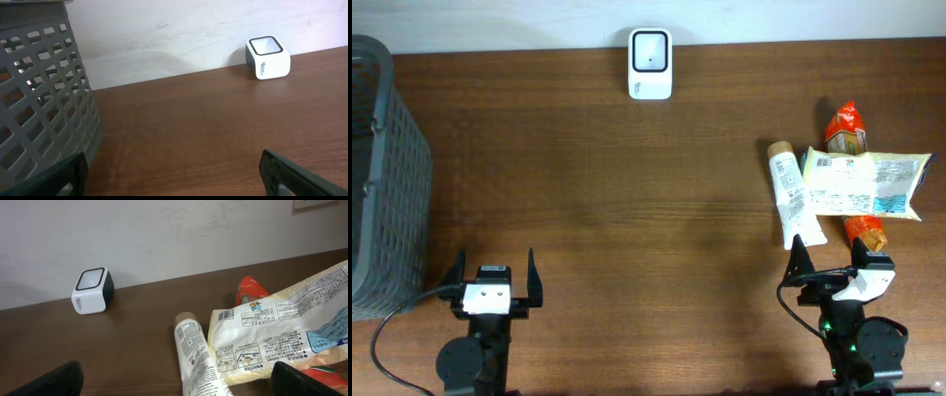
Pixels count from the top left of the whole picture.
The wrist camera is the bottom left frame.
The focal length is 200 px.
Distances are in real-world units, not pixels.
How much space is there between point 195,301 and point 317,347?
318mm

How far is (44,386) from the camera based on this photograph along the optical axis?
69 mm

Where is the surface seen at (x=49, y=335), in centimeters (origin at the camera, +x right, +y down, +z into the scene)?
(-30.9, 9.2, 48.2)

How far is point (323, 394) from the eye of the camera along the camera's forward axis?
62mm

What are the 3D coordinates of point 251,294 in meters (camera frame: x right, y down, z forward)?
(0.144, -0.006, 0.356)

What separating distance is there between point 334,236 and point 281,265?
18.5cm

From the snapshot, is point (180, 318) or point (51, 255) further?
point (51, 255)

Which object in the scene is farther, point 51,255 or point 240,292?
point 51,255

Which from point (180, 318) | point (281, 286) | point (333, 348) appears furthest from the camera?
point (281, 286)

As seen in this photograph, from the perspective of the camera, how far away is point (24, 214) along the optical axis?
0.547m

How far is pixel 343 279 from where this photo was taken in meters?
0.202

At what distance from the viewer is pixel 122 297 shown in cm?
58.5

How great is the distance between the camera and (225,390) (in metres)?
0.206

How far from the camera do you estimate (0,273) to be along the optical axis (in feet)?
2.078

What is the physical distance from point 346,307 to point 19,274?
2.656 feet

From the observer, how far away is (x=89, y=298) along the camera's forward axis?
1.683ft

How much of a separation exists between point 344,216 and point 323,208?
0.070 m

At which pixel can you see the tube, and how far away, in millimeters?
(196,366), 250 millimeters
